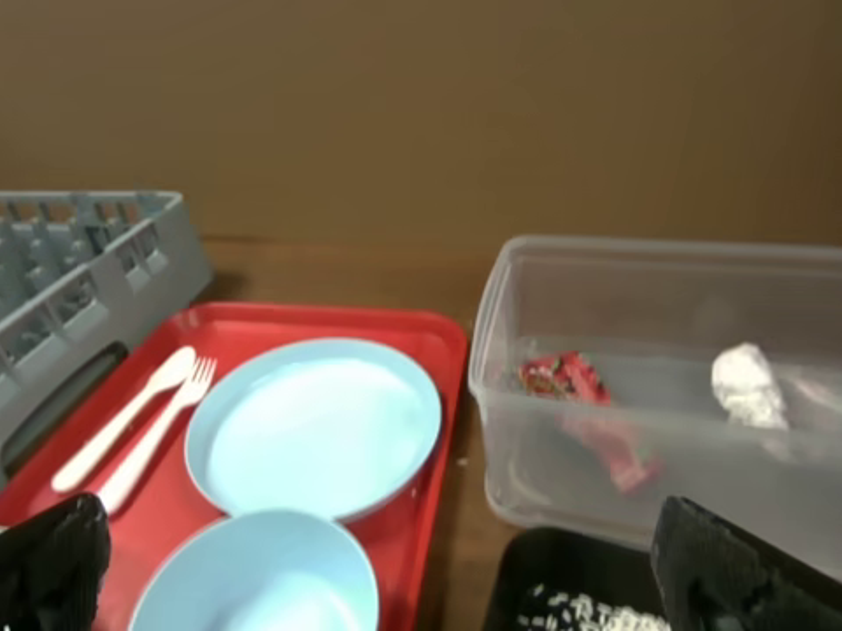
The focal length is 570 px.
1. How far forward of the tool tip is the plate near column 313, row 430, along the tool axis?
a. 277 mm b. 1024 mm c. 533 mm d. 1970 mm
a. 277 mm
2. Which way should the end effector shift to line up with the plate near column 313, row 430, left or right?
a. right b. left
b. left
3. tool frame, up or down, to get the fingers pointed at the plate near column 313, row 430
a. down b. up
a. down
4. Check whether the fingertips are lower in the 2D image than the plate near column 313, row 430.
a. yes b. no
a. yes
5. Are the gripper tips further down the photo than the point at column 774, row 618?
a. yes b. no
b. no
